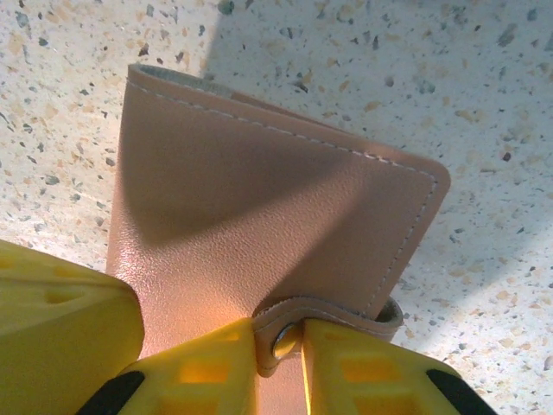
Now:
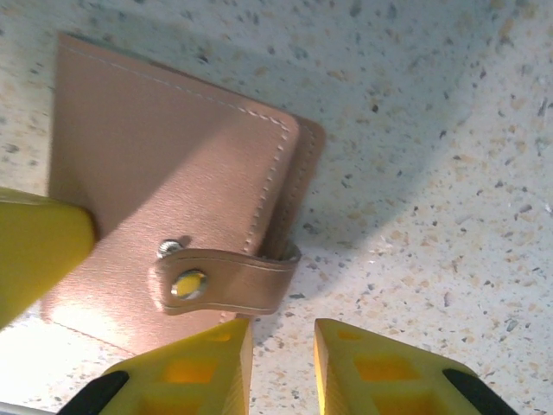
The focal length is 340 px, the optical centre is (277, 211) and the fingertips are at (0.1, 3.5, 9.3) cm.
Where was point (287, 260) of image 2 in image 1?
[388, 322]
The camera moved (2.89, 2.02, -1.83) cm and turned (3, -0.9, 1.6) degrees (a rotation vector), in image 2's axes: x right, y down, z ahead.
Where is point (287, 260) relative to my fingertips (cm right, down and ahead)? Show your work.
Match in image 1: (388, 322)
Lens distortion: small
Without the rotation = (388, 322) rotated by (-3, 0.9, -1.6) degrees = (399, 339)
Disparity in x = 399 - 287 = 112 px
Pixels from centre = 399 - 277 = 122 px
Depth = (focal length * move right - pixels from centre * move ahead) / disparity = (340 * 2.89 - 122 * (-1.83)) / 112 = (982.6 - (-223.26)) / 112 = 1205.86 / 112 = 10.8 cm
Right of the camera = (x - centre x) * depth / focal length = (287 - 277) * 10.8 / 340 = 0.3 cm
Down from the camera = (y - centre y) * depth / focal length = (260 - 211) * 10.8 / 340 = 1.6 cm
Offset = (right, down, depth) - fingertips = (0.3, 1.6, 10.8) - (0.1, 3.5, 9.3) = (0.2, -1.9, 1.5) cm
If I closed now, would that point be between the fingertips? no
